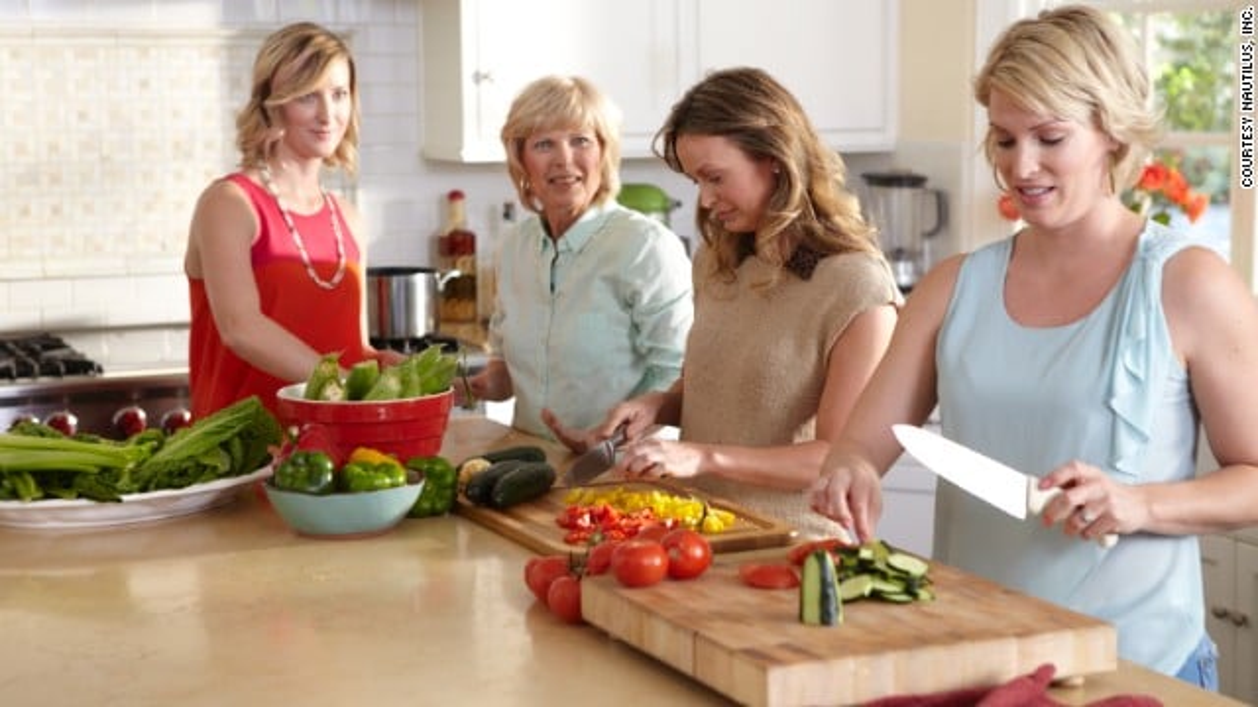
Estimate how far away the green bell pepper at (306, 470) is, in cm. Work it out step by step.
Endpoints: (273, 468), (335, 475)
True span ~ 9.0 cm
Span in pixels = sqrt((335 - 273)**2 + (475 - 468)**2) = 62 px
Focal length ~ 1930 px
Distance from the camera = focal length * true span / span in pixels = 1930 * 9.0 / 62 = 280.2 cm
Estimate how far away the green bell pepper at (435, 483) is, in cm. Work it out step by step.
Endpoints: (432, 456), (432, 516)
True span ~ 9.3 cm
Span in pixels = 516 - 456 = 60 px
Distance from the camera = focal length * true span / span in pixels = 1930 * 9.3 / 60 = 299.1 cm
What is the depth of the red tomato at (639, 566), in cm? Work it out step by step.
Endpoints: (610, 563), (668, 563)
True span ~ 6.7 cm
Span in pixels = 668 - 610 = 58 px
Distance from the camera = focal length * true span / span in pixels = 1930 * 6.7 / 58 = 222.9 cm
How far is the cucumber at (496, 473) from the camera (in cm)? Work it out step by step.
Endpoints: (515, 459), (474, 503)
True span ~ 9.2 cm
Span in pixels = sqrt((515 - 474)**2 + (503 - 459)**2) = 60 px
Distance from the camera = focal length * true span / span in pixels = 1930 * 9.2 / 60 = 295.9 cm
